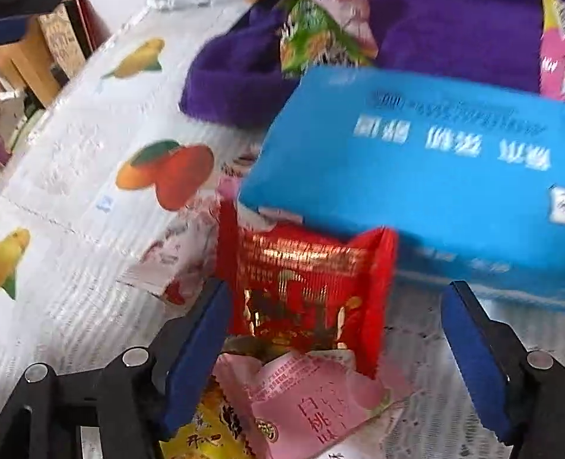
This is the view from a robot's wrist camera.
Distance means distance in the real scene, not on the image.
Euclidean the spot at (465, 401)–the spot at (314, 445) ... 66 millimeters
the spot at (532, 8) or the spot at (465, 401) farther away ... the spot at (532, 8)
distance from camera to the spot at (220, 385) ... 129 millimeters
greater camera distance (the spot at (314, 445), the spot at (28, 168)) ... the spot at (28, 168)
